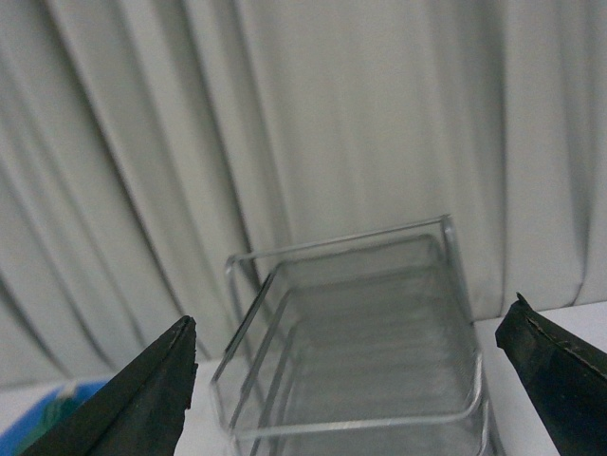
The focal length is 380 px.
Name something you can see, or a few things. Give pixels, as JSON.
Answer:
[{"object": "rack", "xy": [361, 332]}]

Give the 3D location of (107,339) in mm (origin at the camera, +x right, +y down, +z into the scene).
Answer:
(-404, 220, 773)

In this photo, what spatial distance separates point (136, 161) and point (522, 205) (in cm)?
59.2

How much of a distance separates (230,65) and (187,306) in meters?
0.43

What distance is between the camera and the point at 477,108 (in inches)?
20.46

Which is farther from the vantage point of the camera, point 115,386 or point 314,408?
point 314,408

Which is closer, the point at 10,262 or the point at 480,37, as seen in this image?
the point at 480,37

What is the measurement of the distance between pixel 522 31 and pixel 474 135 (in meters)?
0.13

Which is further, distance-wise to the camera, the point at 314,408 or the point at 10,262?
the point at 10,262

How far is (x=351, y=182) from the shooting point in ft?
1.91

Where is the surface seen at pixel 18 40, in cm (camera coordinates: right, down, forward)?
(-40.6, -27.3, 53.3)

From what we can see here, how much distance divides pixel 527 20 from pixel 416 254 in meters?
0.34

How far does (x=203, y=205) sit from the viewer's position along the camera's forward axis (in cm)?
60.0

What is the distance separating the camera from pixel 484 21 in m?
0.48

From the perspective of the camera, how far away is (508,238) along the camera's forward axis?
0.58m

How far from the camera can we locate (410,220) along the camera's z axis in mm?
592

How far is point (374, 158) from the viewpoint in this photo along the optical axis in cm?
56.2

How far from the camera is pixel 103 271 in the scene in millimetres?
700
